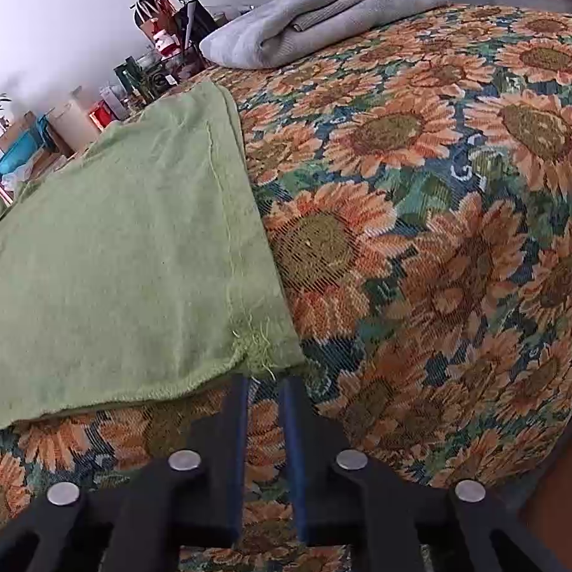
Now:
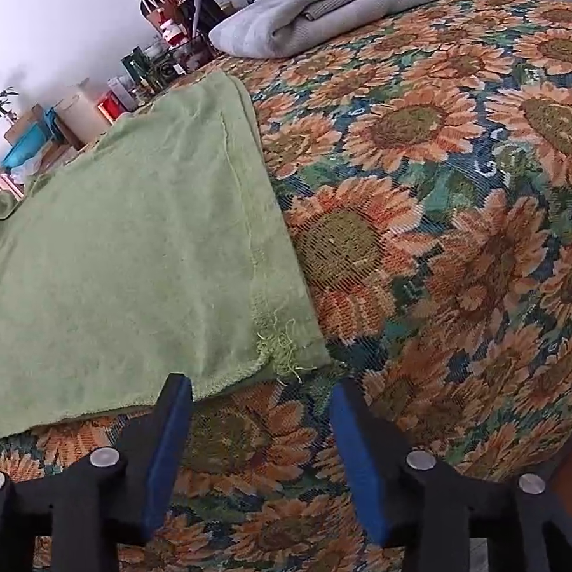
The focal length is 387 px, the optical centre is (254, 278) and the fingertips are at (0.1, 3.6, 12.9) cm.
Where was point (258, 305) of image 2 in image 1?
[234, 304]
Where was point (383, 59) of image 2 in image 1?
[367, 69]
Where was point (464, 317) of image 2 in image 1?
[440, 319]
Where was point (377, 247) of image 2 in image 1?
[351, 249]
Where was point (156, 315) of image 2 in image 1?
[136, 315]
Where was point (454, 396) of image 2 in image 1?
[432, 400]
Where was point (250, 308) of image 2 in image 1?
[227, 308]
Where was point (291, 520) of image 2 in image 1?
[269, 522]
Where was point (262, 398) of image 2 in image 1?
[236, 396]
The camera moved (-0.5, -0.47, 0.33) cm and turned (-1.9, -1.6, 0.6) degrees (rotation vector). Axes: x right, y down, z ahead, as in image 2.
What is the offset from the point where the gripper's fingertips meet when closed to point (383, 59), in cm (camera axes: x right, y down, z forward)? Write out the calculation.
In image 1: (367, 69)
Lens distortion: too large to triangulate
Depth ≈ 25.5 cm
Right of the camera ≈ 10.1 cm
Down from the camera ≈ -17.1 cm
Offset = (right, down, depth) - fingertips = (10.1, -17.1, 25.5) - (0.1, 3.6, 12.9) = (10.0, -20.7, 12.6) cm
Between the fingers? no
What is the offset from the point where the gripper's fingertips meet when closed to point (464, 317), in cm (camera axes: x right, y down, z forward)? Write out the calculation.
In image 1: (440, 319)
Lens distortion: too large to triangulate
Depth ≈ 14.6 cm
Right of the camera ≈ 8.9 cm
Down from the camera ≈ 1.6 cm
Offset = (right, down, depth) - fingertips = (8.9, 1.6, 14.6) - (0.1, 3.6, 12.9) = (8.8, -2.0, 1.7) cm
Between the fingers? no
